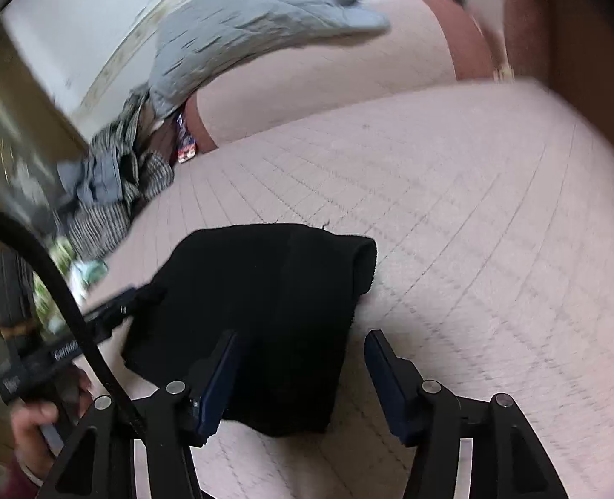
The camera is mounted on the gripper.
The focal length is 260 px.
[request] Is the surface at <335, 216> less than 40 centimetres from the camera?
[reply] Yes
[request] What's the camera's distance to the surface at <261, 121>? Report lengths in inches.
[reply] 22.8 inches
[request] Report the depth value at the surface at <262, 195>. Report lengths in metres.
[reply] 0.347 metres
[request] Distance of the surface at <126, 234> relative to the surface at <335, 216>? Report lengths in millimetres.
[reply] 517 millimetres
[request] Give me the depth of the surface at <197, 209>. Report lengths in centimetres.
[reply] 41.4 centimetres
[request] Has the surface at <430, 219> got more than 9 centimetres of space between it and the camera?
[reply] Yes
